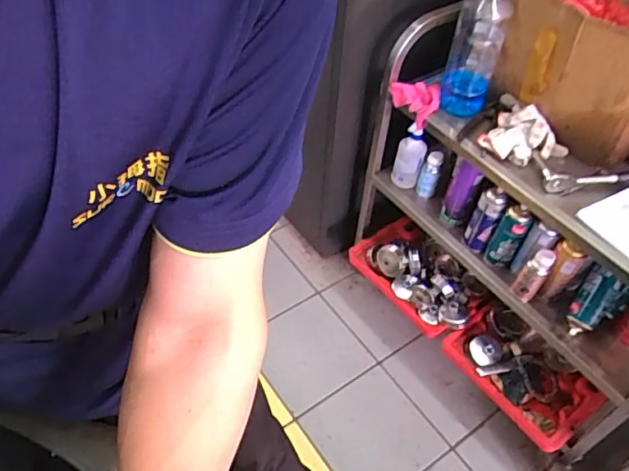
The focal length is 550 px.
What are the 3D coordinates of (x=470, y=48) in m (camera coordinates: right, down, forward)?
(0.344, -0.413, 1.204)

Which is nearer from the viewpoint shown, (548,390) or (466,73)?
(466,73)

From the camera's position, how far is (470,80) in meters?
1.23

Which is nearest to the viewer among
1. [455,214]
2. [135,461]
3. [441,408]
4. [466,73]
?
[135,461]

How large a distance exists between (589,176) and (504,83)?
27.6 centimetres

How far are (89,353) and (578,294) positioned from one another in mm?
1051

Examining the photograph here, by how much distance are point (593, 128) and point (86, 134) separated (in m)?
1.11

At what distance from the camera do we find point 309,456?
1426 millimetres

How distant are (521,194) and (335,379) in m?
0.77

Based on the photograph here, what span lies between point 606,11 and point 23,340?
1276 millimetres

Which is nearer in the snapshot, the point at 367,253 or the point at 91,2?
the point at 91,2

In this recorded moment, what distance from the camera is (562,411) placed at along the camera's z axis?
4.405 feet

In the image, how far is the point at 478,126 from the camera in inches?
47.71

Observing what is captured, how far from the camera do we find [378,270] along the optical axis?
5.179 feet

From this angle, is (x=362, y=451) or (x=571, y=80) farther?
(x=362, y=451)

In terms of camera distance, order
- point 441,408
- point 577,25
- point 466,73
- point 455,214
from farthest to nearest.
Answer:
point 441,408 > point 455,214 > point 466,73 > point 577,25

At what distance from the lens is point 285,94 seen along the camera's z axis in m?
0.29

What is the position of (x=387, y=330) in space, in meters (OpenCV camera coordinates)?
(0.228, 0.298, 1.714)

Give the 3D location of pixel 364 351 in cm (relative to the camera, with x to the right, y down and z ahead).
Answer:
(15.1, 35.3, 165.7)

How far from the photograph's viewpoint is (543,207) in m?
1.10

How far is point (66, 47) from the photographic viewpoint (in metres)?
0.22

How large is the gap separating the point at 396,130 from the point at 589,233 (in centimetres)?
54.8

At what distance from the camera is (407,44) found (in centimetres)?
124.5
